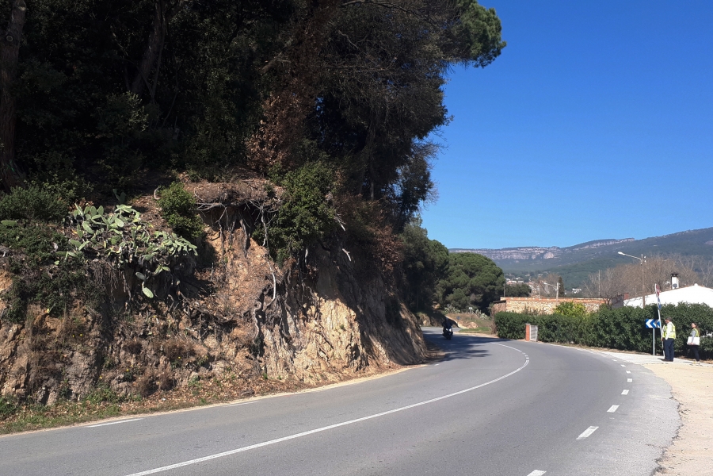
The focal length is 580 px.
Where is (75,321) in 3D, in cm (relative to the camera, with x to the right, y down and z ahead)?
(-548, 163, 1133)

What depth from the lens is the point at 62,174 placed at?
13.9 meters

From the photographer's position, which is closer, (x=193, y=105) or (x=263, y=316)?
(x=263, y=316)

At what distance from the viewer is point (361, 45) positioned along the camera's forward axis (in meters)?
23.4

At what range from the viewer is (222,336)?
14.5 m

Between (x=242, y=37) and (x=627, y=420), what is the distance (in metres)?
16.8

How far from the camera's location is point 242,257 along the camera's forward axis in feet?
54.7

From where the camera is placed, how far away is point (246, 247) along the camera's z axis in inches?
671

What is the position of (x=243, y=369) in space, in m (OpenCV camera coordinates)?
(-2.77, 3.21, 14.23)

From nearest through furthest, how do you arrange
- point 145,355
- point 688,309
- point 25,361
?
point 25,361
point 145,355
point 688,309

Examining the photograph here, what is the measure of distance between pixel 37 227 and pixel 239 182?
6.26m

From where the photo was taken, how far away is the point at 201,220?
1546 centimetres

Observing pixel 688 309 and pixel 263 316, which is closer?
pixel 263 316

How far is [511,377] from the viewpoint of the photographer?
691 inches

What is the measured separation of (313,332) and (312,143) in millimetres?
7710

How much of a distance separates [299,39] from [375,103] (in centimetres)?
443

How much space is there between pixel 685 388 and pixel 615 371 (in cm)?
443

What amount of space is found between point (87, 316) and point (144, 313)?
1522 mm

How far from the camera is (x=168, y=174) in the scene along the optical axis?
17266 mm

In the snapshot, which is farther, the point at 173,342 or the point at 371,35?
the point at 371,35

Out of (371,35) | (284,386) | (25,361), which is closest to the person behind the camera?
(25,361)

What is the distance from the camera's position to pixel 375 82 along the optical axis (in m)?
23.2

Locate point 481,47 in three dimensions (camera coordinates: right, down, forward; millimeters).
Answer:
(6118, -9342, 28469)
